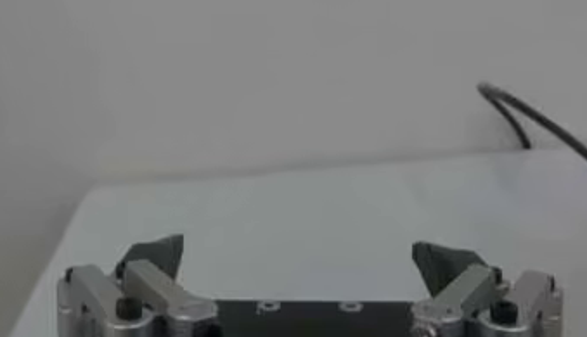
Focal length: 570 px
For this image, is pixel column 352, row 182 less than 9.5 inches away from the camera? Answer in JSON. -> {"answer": false}
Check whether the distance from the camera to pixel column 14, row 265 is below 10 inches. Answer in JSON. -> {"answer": false}
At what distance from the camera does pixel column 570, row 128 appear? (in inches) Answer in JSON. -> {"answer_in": 22.8}
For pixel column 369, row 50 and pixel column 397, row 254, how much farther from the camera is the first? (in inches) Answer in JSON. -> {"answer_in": 3.2}
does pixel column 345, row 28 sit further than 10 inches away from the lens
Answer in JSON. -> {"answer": true}
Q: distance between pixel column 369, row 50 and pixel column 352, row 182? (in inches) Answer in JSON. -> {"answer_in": 4.8}
